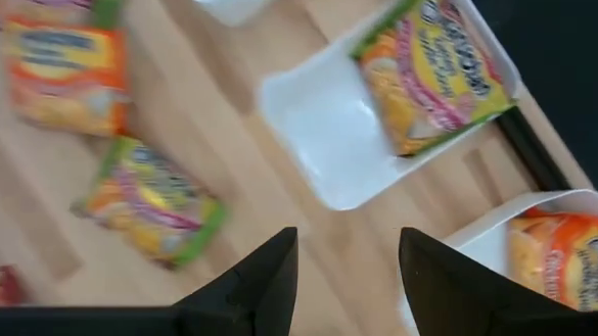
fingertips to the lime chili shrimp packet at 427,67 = 22.0 centimetres
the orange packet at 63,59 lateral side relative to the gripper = left
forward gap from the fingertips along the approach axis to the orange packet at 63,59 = 28.2 centimetres
